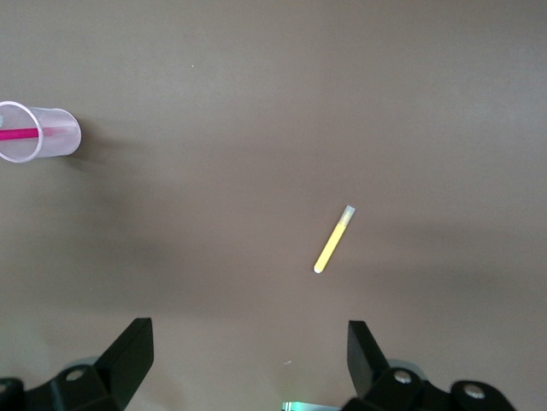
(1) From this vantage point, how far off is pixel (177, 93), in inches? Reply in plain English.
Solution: Pixel (177, 93) sits 21.7 inches from the camera.
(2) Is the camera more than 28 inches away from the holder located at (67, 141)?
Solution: No.
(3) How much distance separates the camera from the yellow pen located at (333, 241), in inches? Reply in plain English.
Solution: The camera sees the yellow pen located at (333, 241) at a depth of 22.6 inches.
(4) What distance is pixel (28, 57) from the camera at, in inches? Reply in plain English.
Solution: The range from the camera to pixel (28, 57) is 22.2 inches.
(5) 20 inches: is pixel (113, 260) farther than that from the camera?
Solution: Yes.
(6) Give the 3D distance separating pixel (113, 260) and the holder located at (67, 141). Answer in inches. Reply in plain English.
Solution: Measured point to point, pixel (113, 260) and the holder located at (67, 141) are 9.0 inches apart.
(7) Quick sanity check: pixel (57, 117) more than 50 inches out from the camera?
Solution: No.
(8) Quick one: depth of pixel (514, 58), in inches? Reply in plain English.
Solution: Pixel (514, 58) lies at roughly 19.4 inches from the camera.
